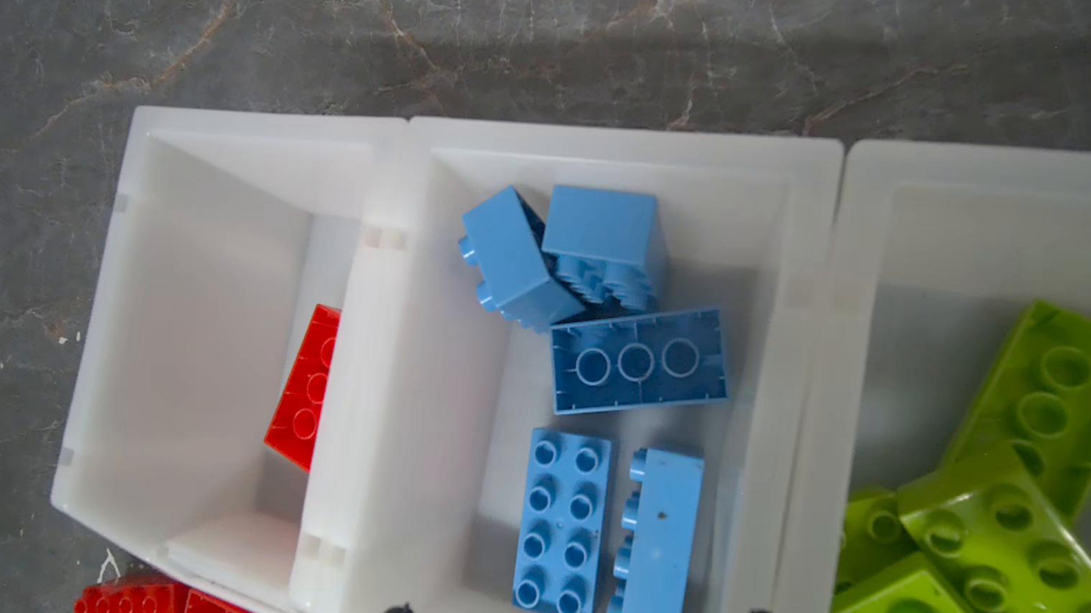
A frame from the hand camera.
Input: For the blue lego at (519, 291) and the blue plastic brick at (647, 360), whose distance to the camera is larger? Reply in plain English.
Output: Between the blue lego at (519, 291) and the blue plastic brick at (647, 360), the more distant from the lens is the blue plastic brick.
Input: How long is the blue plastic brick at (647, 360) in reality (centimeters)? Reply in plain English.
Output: The longest visible dimension of the blue plastic brick at (647, 360) is 6.2 cm.
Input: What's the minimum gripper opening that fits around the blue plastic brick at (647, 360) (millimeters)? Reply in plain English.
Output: A grasp on the blue plastic brick at (647, 360) requires a jaw opening of about 31 mm.
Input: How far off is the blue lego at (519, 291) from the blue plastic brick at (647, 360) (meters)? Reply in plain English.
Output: Taking depth into account, the blue plastic brick at (647, 360) and the blue lego at (519, 291) are 0.057 m apart.
